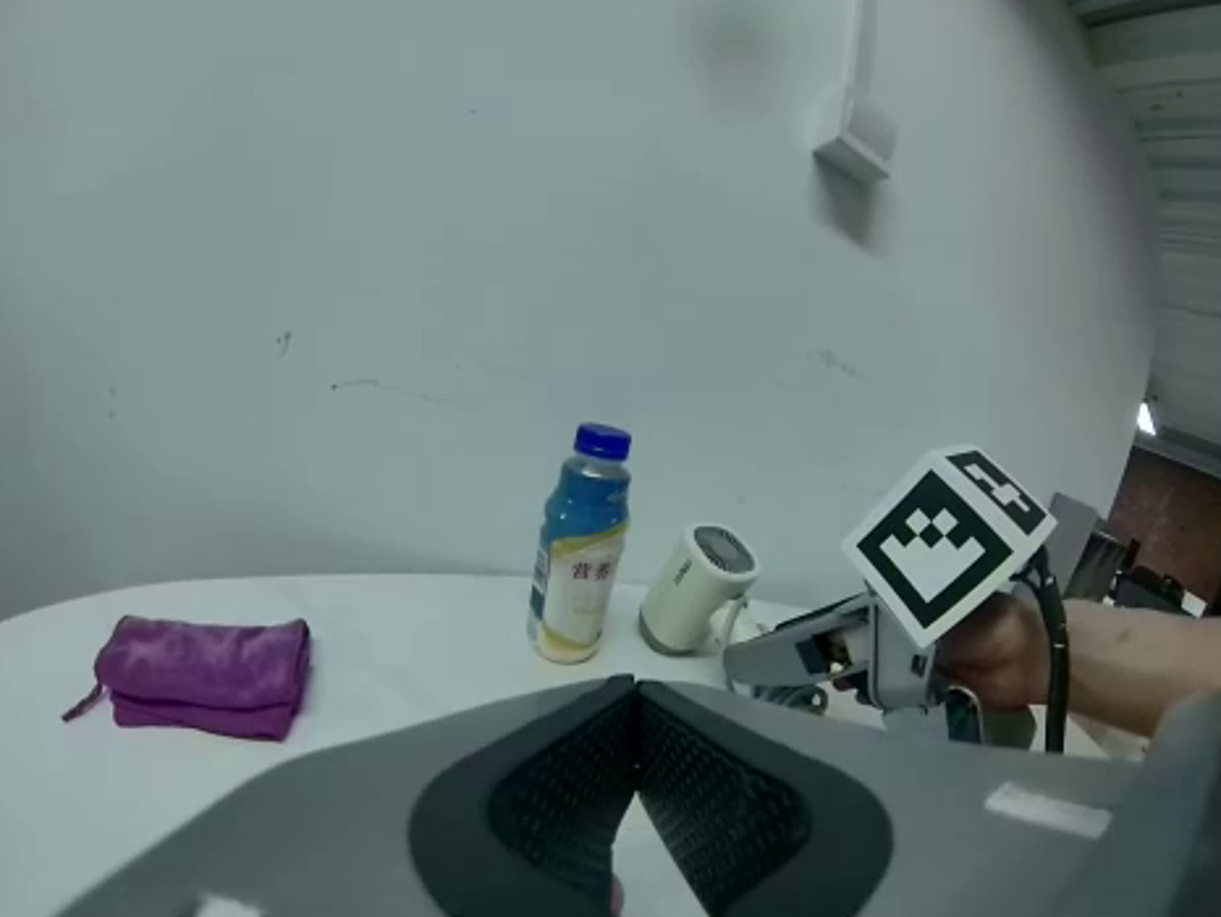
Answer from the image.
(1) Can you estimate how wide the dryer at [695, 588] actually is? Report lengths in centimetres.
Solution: Side to side, the width of the dryer at [695, 588] is about 7.2 cm.
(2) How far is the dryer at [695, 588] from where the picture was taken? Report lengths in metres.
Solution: The distance from the camera to the dryer at [695, 588] is 0.323 m.
